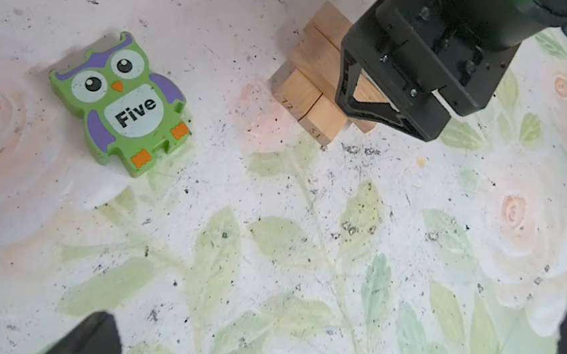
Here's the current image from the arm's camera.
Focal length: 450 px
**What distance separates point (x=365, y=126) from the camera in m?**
approx. 0.331m

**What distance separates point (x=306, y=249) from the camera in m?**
approx. 0.305m

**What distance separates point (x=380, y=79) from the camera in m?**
approx. 0.214m

